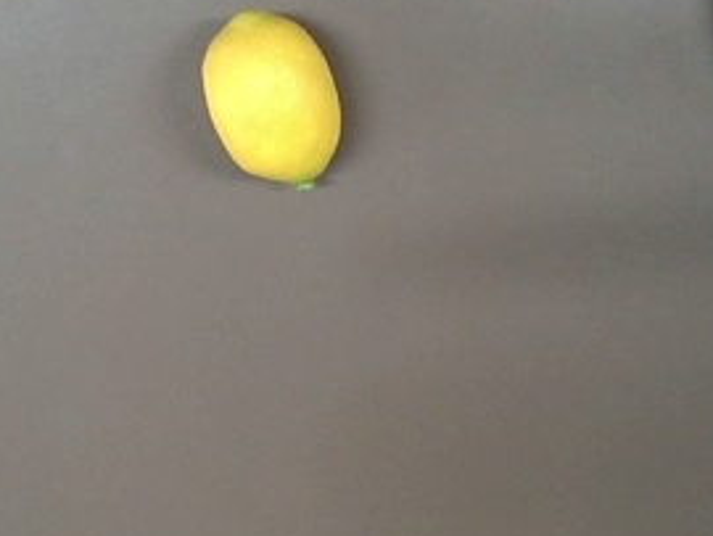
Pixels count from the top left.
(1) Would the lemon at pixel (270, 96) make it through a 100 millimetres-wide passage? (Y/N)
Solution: Y.
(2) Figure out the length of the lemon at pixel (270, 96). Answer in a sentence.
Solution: I'd guess 88 millimetres.
